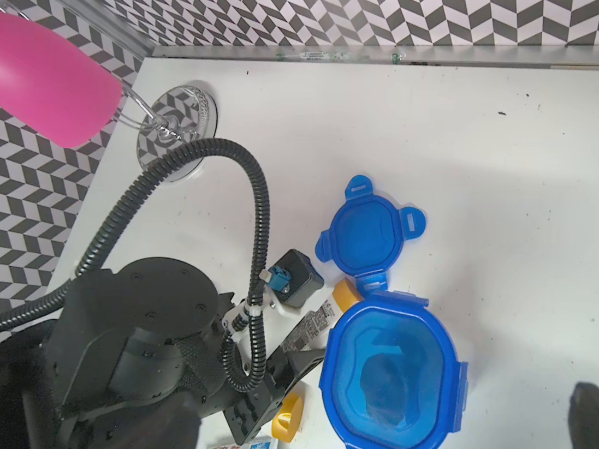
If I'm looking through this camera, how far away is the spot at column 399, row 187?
~38.9 cm

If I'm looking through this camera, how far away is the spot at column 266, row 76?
~54.3 cm

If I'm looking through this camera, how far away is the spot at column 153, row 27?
~65.4 cm

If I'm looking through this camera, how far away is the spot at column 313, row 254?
~42.3 cm

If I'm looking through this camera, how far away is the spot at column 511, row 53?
~35.1 cm

